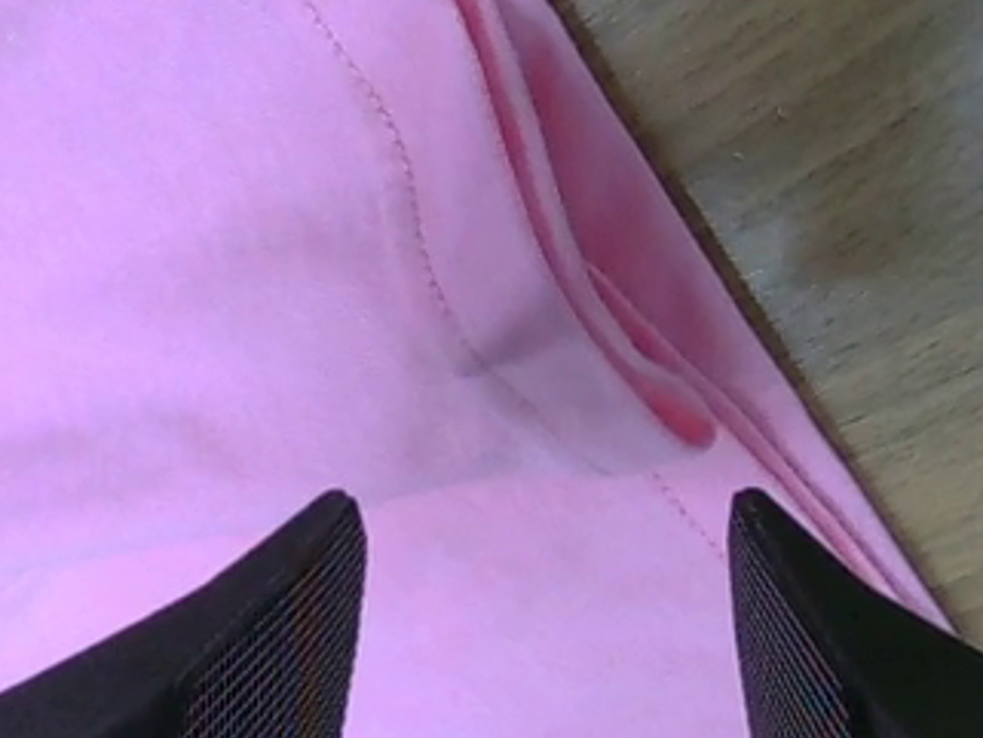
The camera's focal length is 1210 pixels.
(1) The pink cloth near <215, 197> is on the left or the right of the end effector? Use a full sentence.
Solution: For alignment with the pink cloth near <215, 197>, the direction of travel is left.
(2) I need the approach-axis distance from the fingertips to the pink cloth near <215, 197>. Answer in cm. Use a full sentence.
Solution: The pink cloth near <215, 197> lies ahead of the gripper tips, along the gripper axis, by 5.7 centimetres.
